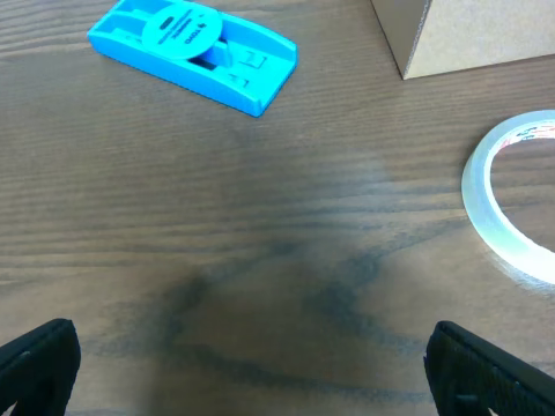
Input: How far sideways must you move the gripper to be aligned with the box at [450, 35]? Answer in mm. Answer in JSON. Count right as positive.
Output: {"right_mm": 115}
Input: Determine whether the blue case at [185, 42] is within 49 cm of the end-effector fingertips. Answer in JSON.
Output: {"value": true}
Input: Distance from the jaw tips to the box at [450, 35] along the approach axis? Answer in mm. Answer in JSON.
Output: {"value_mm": 164}
